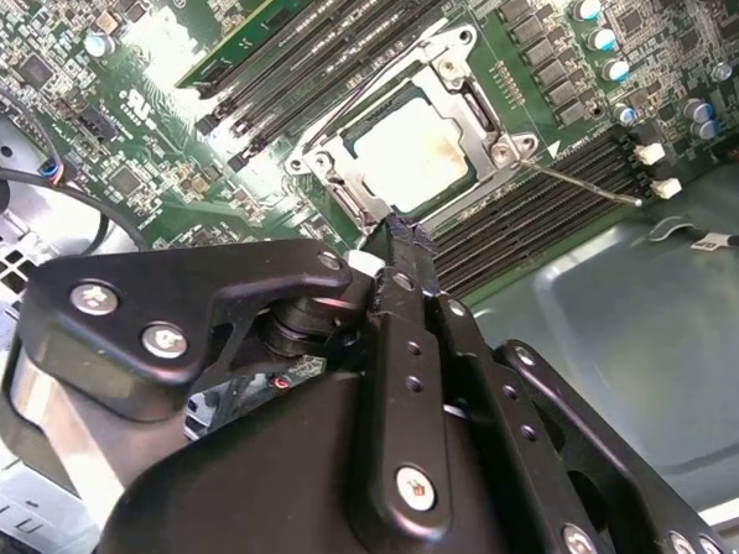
How far off is the thin metal lever at pixel column 583, row 183 from the point at column 34, row 496? Give it in cm. 30.8 cm.
Estimate how far from the lens the point at column 213, row 72 is. Give it in cm. 19.6 cm.
Quick check: how far is the point at column 213, row 72 from the cover at pixel column 485, row 119? Give it in cm. 11.8 cm.
For this image, determine the depth of the point at column 72, row 146. Give it in cm. 23.2 cm.
Kindly provide the distance between the point at column 445, row 208 and the cpu at pixel column 410, row 149. Give it in cm. 3.5 cm.
What depth does the camera see the thin metal lever at pixel column 583, row 183 at? Give it in cm. 23.4 cm.
does the camera sit more than 20 cm from the point at column 445, row 208
Yes or no? Yes.
Say how far the point at column 708, row 323 is from the point at column 358, row 145. Give it in cm. 15.7 cm.
